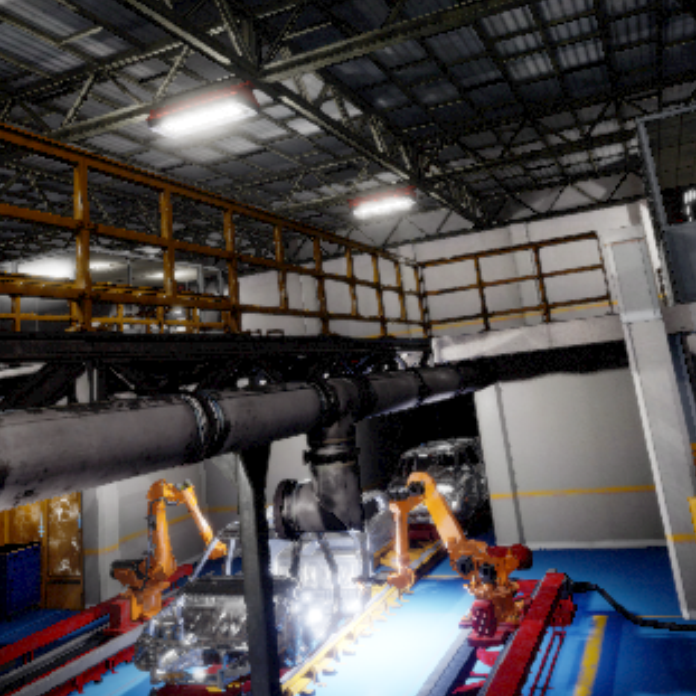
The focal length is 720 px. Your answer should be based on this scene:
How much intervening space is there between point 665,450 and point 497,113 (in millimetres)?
8432

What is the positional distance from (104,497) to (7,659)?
430 cm

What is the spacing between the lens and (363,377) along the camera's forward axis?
327 inches

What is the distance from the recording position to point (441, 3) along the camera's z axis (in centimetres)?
1031

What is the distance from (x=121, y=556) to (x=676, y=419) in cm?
1107

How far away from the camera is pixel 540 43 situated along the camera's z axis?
480 inches

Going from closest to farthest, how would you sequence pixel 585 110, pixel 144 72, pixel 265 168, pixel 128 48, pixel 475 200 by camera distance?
pixel 128 48 → pixel 144 72 → pixel 585 110 → pixel 265 168 → pixel 475 200

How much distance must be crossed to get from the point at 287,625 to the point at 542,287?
6.17 m

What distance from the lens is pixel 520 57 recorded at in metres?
12.5

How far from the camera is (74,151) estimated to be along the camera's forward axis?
5.00m

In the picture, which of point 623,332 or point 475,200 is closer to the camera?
point 623,332

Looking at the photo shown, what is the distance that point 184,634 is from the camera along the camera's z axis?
9.92 m

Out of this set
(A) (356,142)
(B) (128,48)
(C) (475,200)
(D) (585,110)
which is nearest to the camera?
(B) (128,48)

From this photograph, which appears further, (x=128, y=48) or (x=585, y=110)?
(x=585, y=110)

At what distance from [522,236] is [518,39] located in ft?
38.5

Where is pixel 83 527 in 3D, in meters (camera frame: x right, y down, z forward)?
(-5.17, 3.29, 14.98)

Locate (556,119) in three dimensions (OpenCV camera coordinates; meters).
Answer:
(5.05, -5.58, 16.59)

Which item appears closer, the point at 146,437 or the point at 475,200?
the point at 146,437

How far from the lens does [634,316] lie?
1079 cm

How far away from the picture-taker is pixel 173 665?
30.8ft

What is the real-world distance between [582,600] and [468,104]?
30.9 feet

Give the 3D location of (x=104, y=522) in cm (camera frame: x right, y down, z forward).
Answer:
(-475, 319, 1488)

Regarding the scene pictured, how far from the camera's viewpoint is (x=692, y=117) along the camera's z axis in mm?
11037
